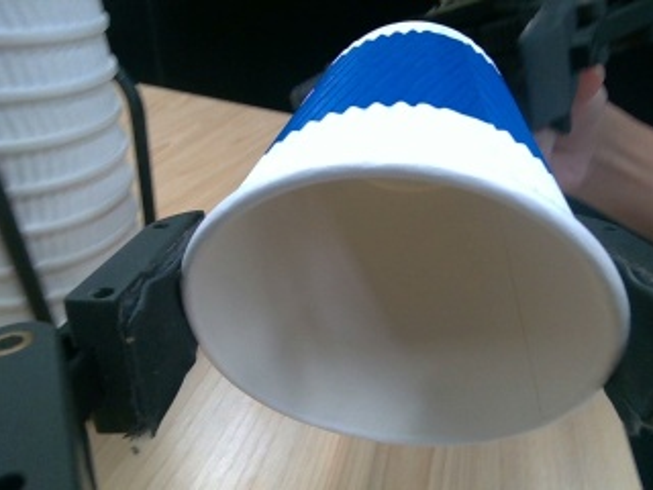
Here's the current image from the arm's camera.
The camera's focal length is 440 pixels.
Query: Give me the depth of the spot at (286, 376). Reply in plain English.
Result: 9.6cm.
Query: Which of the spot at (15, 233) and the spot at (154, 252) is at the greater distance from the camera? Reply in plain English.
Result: The spot at (15, 233), by depth.
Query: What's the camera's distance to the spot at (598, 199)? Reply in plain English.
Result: Somewhere near 28.5cm.
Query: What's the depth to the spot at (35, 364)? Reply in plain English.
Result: Around 6.3cm.
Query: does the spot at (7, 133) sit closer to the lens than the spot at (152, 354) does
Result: No
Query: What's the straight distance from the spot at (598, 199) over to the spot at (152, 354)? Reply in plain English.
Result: 30.1cm
